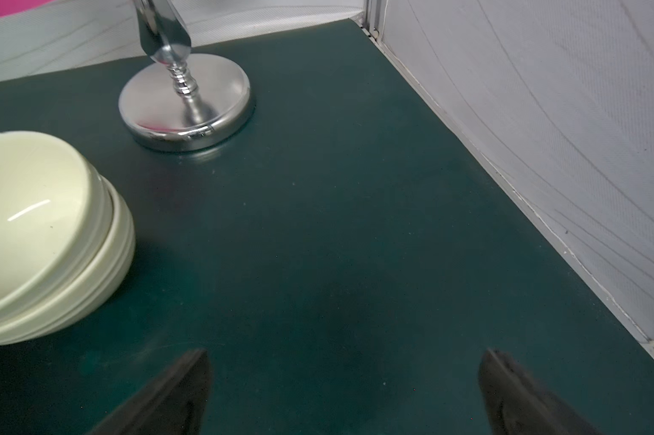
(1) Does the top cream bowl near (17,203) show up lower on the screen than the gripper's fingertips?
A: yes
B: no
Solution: B
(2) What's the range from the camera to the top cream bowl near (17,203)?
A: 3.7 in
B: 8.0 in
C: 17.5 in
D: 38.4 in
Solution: B
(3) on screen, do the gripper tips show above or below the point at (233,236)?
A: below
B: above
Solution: A
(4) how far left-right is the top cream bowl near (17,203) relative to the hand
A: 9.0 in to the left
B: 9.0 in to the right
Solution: A
